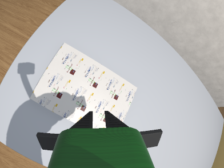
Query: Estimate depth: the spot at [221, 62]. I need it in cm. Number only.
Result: 53.3
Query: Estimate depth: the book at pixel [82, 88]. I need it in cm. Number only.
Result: 30.0
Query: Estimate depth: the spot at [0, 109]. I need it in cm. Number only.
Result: 20.8
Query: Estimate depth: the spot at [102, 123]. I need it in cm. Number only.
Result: 30.7
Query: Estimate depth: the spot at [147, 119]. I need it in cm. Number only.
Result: 38.0
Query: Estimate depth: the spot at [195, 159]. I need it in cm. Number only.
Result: 50.5
